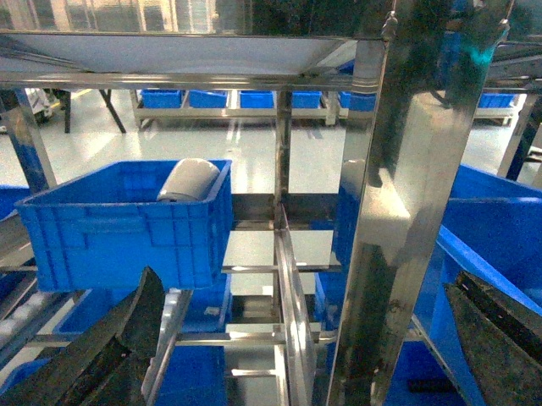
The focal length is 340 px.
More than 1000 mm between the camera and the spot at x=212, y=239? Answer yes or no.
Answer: No
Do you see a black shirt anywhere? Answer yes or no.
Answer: No
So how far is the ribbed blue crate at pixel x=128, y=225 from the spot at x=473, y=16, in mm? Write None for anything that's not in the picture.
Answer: 550
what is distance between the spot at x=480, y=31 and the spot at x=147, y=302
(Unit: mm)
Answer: 129
